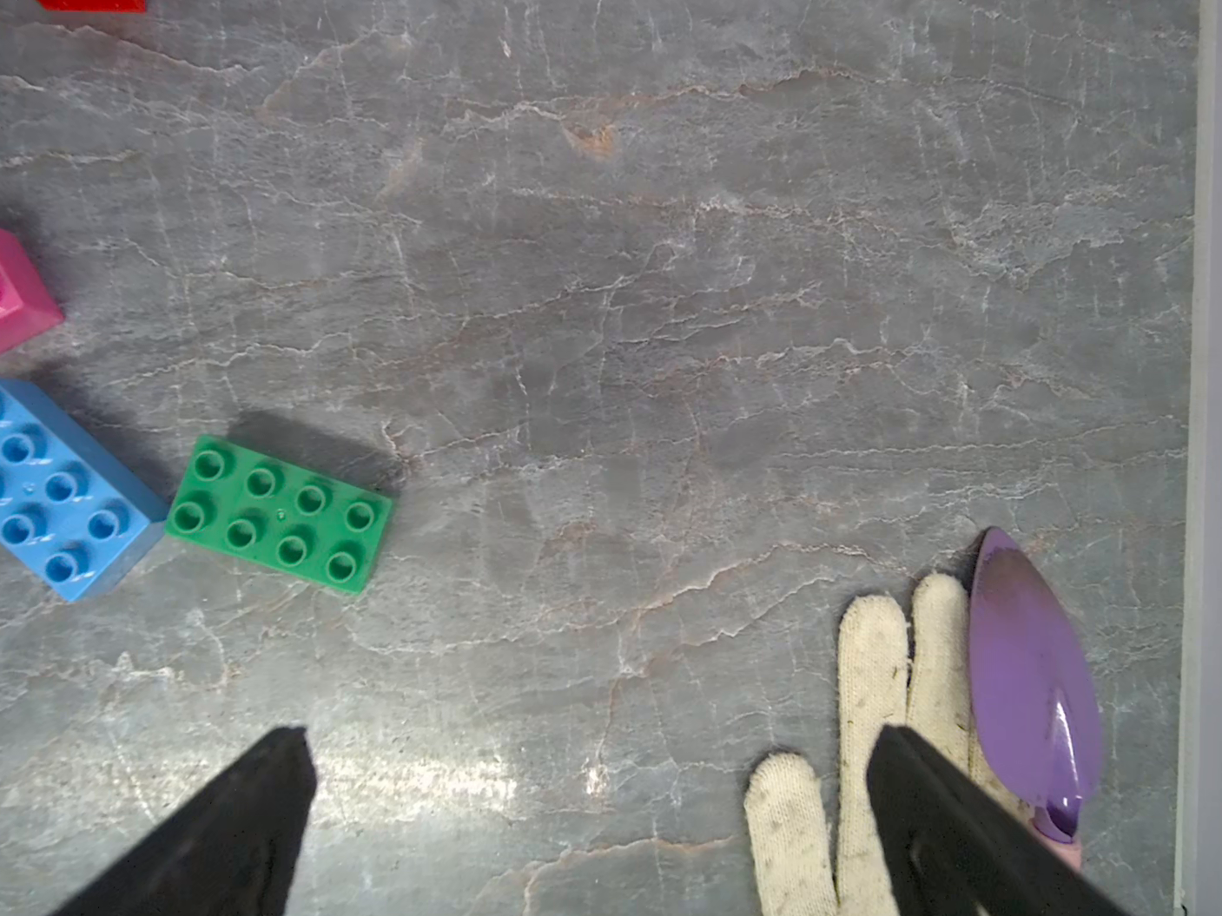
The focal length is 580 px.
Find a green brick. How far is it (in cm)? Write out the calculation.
Location: (254, 507)
Opposite edges: (181, 482), (378, 551)
Size in pixels = sqrt((378 - 181)^2 + (551 - 482)^2) = 209 px
Real size ≈ 6.5 cm
Depth = focal length * real size / size in pixels = 580 * 6.5 / 209 = 18.0 cm
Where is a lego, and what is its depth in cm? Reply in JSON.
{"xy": [4, 453], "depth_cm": 17.5}
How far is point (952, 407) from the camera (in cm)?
26.4
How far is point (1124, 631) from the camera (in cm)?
27.6
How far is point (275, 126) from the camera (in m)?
0.215
